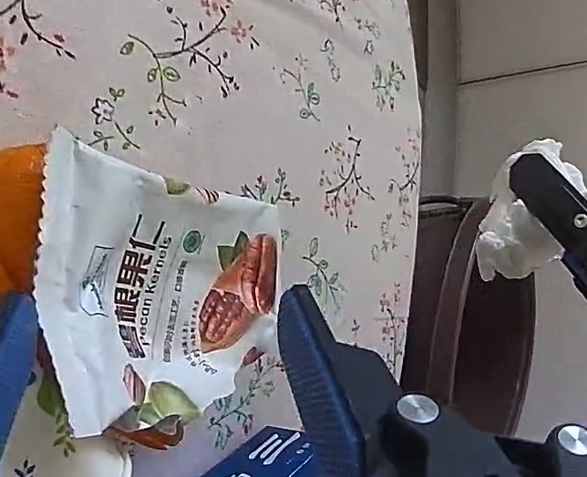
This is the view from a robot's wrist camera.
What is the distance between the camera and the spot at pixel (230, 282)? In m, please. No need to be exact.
about 0.18 m
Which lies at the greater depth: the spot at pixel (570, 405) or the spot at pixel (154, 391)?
the spot at pixel (570, 405)
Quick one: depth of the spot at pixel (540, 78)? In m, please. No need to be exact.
about 0.84 m
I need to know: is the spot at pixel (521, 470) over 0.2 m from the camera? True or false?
false
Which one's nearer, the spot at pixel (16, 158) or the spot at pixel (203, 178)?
the spot at pixel (16, 158)
